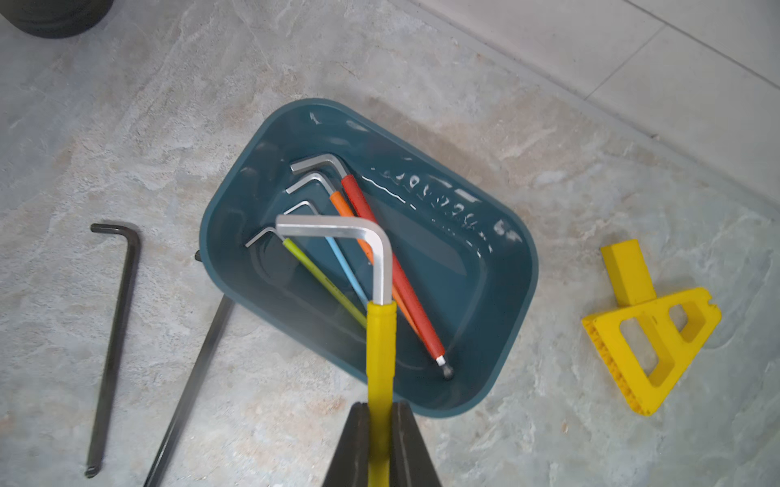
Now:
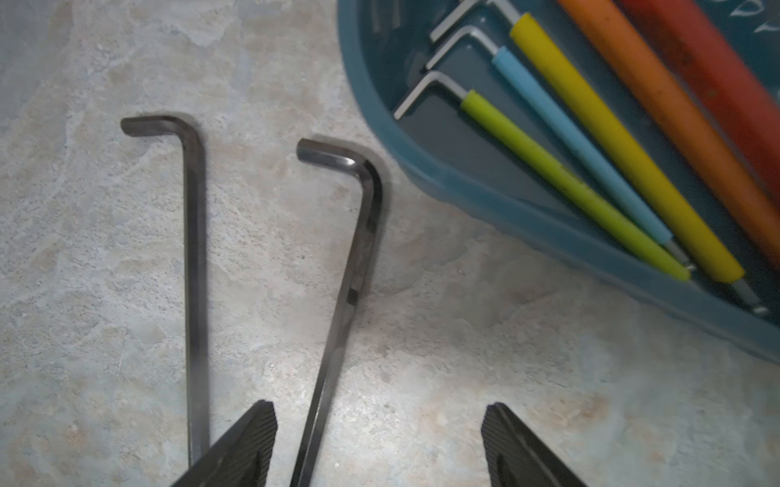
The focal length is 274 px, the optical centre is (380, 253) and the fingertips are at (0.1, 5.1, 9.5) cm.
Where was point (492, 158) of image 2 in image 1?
[298, 270]
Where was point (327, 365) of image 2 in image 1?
[195, 376]
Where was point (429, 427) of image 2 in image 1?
[251, 415]
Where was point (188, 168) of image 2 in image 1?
[128, 255]
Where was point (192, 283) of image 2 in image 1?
[117, 323]
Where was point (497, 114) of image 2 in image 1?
[298, 251]
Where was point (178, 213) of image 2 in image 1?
[117, 279]
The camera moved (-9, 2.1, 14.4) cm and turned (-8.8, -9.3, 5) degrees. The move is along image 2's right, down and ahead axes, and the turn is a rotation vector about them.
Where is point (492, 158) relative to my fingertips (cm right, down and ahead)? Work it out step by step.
Same point in image 1: (298, 270)
Lens distortion: small
With the camera's turn undone = (298, 270) rotated by (8.8, 9.3, -5) degrees = (345, 233)
Disparity in x = 345 - 492 = -147 px
Pixels from centre = 345 - 380 = -35 px
Depth = (focal length × move right - pixels from centre × move ahead) / disparity = (274 × (-9) - (-35) × 14.4) / (-147) = (-2466 - (-504)) / (-147) = -1962 / (-147) = 13.3 cm
Right of the camera ≈ 5.5 cm
Down from the camera ≈ -4.4 cm
From the fingertips = (right, down, depth) - fingertips = (5.5, -4.4, 13.3) - (0.1, 5.1, 9.5) = (5.4, -9.5, 3.8) cm
Would the fingertips close on that exact spot? no
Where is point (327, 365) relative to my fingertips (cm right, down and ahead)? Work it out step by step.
Same point in image 1: (195, 376)
Lens distortion: small
With the camera's turn undone = (195, 376) rotated by (8.8, 9.3, -5) degrees = (269, 332)
Disparity in x = 269 - 327 = -58 px
Pixels from centre = 269 - 380 = -111 px
Depth = (focal length × move right - pixels from centre × move ahead) / disparity = (274 × (-9) - (-111) × 14.4) / (-58) = (-2466 - (-1598.4)) / (-58) = -867.6 / (-58) = 15.0 cm
Right of the camera ≈ -2.9 cm
Down from the camera ≈ 5.7 cm
From the fingertips = (right, down, depth) - fingertips = (-2.9, 5.7, 15.0) - (0.1, 5.1, 9.5) = (-3.0, 0.6, 5.5) cm
Would the fingertips close on that exact spot? no
